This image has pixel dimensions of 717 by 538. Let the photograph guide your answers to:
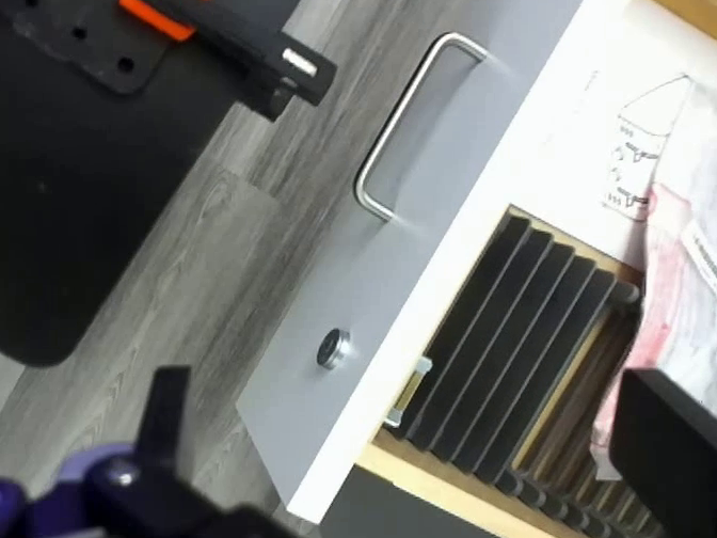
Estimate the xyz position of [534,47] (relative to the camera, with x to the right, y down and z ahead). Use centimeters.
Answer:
(8.9, -11.5, 43.0)

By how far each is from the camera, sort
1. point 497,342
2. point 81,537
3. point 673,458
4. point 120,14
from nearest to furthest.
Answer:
point 81,537 → point 673,458 → point 120,14 → point 497,342

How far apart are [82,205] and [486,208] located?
207 millimetres

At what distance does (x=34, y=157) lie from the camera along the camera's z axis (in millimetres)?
381

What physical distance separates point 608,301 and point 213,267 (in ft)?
2.57

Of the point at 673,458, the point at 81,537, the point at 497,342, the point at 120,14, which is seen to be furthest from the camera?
the point at 497,342

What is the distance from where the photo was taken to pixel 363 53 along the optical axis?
49.01 inches

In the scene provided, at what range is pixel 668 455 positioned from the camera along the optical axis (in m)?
0.14

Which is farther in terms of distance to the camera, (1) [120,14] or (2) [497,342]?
(2) [497,342]

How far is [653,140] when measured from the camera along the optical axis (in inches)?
22.38

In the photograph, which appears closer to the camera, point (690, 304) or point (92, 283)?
point (92, 283)

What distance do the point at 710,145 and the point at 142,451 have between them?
54.8 centimetres

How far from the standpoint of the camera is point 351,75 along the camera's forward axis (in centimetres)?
124.5

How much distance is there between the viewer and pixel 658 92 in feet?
1.85

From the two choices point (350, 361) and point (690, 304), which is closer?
point (350, 361)

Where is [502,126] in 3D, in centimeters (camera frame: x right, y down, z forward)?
(7.1, -7.2, 41.4)

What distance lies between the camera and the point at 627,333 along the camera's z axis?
0.54 metres

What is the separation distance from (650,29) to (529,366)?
23.9cm

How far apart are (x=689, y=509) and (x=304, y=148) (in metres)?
1.13

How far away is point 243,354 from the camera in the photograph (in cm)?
124.4

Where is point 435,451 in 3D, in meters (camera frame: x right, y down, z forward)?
(0.048, 0.115, 0.501)

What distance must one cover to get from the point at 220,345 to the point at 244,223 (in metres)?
0.20

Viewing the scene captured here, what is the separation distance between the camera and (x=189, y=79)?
39.9 cm
